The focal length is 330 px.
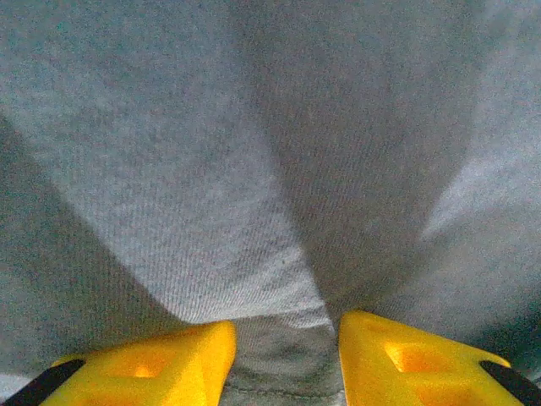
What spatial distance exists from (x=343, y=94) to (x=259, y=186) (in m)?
0.026

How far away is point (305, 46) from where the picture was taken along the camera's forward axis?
62 mm

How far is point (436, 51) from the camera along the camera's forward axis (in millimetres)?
66

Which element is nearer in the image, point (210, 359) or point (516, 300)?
point (210, 359)

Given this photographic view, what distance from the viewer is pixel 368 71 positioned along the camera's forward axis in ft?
0.216

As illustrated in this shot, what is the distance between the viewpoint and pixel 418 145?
7.5 centimetres

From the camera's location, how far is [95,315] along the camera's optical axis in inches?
2.71

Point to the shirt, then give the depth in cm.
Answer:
[253, 170], 7.1 cm

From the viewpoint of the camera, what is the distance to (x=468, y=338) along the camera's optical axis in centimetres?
10.5

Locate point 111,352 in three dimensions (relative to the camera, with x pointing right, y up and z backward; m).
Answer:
(-0.034, -0.031, -0.068)

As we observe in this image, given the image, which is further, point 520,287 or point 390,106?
point 520,287

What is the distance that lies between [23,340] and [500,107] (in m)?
0.115

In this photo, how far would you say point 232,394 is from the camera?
99 millimetres

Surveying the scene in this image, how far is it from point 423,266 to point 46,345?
0.092 m

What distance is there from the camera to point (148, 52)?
2.30 inches

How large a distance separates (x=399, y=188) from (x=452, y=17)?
0.036 m

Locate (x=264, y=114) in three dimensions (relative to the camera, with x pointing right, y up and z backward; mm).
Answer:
(-2, 18, -66)
